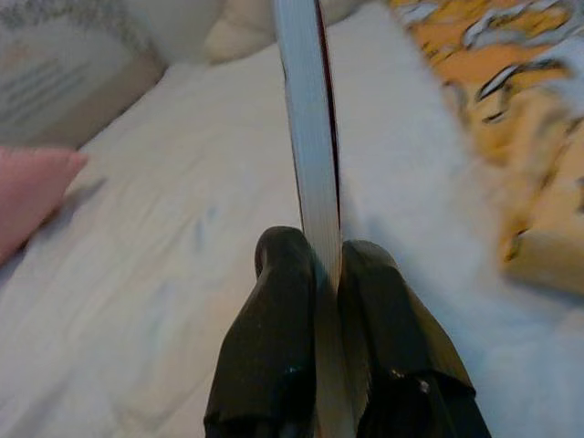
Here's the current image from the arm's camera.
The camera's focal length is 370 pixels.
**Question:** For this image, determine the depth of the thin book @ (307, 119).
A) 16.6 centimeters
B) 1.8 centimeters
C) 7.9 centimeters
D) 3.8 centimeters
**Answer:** C

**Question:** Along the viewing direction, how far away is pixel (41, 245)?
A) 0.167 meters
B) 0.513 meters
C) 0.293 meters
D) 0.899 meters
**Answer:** B

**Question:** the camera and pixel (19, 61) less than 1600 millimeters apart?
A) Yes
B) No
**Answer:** A

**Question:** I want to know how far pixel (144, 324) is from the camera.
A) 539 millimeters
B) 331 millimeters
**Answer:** B

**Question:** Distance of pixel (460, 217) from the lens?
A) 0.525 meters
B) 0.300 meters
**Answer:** B

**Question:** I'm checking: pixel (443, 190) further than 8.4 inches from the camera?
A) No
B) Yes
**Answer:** B

